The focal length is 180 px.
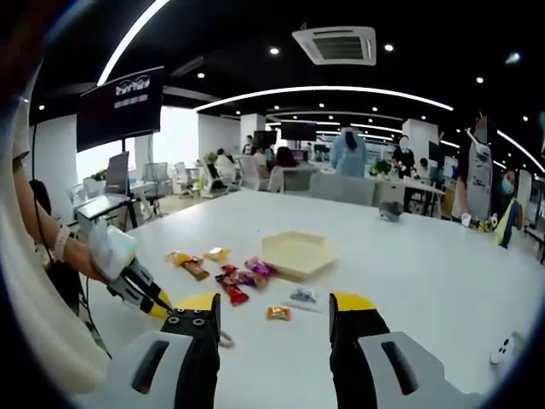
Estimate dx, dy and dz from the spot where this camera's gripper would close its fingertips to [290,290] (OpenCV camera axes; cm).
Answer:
(2.1, 11.5, 23.2)

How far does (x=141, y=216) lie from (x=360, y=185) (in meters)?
2.715

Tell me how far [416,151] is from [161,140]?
23.691ft

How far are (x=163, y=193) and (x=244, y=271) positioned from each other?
268.5 cm

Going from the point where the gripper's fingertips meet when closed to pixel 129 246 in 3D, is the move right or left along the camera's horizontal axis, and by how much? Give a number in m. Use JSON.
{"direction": "left", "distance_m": 0.216}

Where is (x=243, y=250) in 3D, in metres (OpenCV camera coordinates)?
(-0.095, 0.117, 0.520)

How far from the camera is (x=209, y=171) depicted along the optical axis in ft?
8.073

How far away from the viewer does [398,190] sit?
2244mm

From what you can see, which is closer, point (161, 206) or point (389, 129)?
point (161, 206)

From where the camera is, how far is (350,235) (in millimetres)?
617

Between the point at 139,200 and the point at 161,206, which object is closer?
the point at 139,200

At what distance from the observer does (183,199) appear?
12.904 ft

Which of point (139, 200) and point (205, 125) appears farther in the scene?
point (205, 125)

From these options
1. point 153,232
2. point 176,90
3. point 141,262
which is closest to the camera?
point 141,262

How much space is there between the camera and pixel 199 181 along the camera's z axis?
3.959 meters

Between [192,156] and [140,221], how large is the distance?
352.0 cm

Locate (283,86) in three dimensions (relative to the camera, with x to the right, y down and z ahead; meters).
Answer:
(0.202, -3.128, 3.760)

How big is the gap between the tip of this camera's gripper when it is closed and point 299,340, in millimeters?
192

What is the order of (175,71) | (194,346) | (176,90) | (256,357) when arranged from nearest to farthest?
(194,346)
(256,357)
(175,71)
(176,90)

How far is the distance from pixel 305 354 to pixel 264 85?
193.67 inches

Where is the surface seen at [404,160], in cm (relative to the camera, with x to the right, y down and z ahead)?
(273.0, -106.8, 302.9)

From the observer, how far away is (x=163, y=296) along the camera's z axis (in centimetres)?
25.0

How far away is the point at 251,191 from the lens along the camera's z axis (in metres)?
1.295

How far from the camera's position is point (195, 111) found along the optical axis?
471.5 centimetres

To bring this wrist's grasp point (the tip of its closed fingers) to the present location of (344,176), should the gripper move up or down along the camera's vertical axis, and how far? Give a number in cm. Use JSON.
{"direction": "up", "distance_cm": 29.0}

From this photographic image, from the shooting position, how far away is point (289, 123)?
109.86 inches

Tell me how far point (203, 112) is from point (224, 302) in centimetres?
626.4
